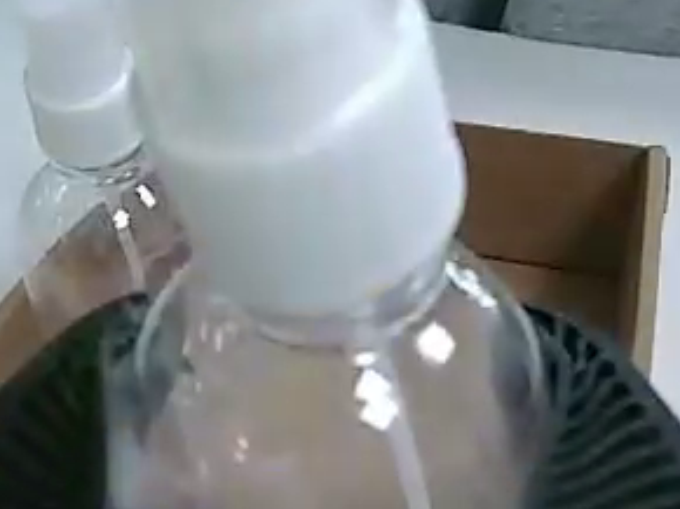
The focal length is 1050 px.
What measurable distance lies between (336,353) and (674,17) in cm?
44.2

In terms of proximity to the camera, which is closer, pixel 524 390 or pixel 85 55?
pixel 524 390

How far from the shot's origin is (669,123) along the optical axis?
17.86 inches

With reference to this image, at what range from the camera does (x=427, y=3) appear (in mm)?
550

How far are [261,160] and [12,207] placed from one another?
0.348m

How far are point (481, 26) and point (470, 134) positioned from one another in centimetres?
22.5

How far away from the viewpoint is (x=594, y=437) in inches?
3.97

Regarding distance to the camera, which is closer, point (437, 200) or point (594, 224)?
point (437, 200)

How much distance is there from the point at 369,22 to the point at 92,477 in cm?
5.1

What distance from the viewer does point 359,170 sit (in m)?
0.079

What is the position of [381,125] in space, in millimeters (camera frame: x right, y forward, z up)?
(3, 79, 10)

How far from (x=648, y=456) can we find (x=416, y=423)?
0.069ft

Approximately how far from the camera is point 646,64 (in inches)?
19.56

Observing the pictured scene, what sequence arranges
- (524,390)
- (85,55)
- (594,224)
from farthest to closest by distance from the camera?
(594,224) → (85,55) → (524,390)

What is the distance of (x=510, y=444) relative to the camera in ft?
0.339

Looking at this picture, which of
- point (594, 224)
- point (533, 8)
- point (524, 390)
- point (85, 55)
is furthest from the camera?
point (533, 8)

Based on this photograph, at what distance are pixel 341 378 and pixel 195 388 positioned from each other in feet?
0.047

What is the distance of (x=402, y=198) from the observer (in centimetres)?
8.3

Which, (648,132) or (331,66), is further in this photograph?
(648,132)

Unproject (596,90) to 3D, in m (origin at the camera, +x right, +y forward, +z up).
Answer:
(0.118, 0.480, 0.075)

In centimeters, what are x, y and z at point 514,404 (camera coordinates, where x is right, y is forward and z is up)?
(1.7, 10.4, -1.5)

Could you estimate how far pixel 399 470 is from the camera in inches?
3.86

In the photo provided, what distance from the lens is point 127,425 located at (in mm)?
106
